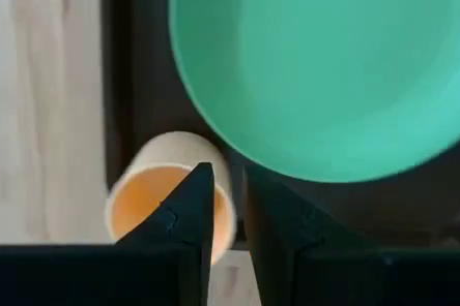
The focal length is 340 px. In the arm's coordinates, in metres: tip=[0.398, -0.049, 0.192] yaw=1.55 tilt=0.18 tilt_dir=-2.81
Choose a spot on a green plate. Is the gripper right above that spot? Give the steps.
Green plate: at (351, 33)
Where the gripper would land: (228, 112)
Gap right in the image ≈ 0.098 m
Gap up in the image ≈ 0.061 m
Image right, in the arm's axes = (cos(yaw), sin(yaw)) = (cos(1.55), sin(1.55)) = (0.021, 1.000)
Image up, in the arm's axes = (-sin(yaw), cos(yaw)) = (-1.000, 0.021)
Move = gap right × image right + gap up × image up = 0.098 × (0.021, 1.000) + 0.061 × (-1.000, 0.021) = (-0.059, 0.099) m
New position = tip + move = (0.398, -0.049) + (-0.059, 0.099) = (0.339, 0.050) m
Length of the move = √((-0.059)² + 0.099²) = 0.115 m
Lined up (within 0.02 m)? 0.115 ≥ 0.02, so no
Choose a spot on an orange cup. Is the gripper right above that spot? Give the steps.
Orange cup: at (168, 157)
Where the gripper would land: (228, 112)
Gap right in the image ≈ -0.041 m
Gap up in the image ≈ -0.027 m
Image right, in the arm's axes = (cos(yaw), sin(yaw)) = (cos(1.55), sin(1.55)) = (0.021, 1.000)
Image up, in the arm's axes = (-sin(yaw), cos(yaw)) = (-1.000, 0.021)
Move = gap right × image right + gap up × image up = -0.041 × (0.021, 1.000) + (-0.027) × (-1.000, 0.021) = (0.026, -0.042) m
New position = tip + move = (0.398, -0.049) + (0.026, -0.042) = (0.424, -0.091) m
Length of the move = √(0.026² + (-0.042)²) = 0.049 m
Lined up (within 0.02 m)? 0.049 ≥ 0.02, so no
